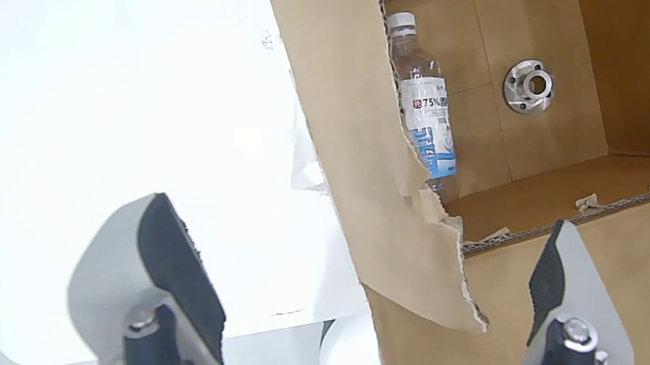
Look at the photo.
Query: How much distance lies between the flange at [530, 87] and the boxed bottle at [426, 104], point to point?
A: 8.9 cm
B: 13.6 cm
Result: B
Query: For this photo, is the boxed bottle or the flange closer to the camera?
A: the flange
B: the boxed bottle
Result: B
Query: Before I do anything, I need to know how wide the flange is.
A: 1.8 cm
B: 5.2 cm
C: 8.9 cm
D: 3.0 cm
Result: B
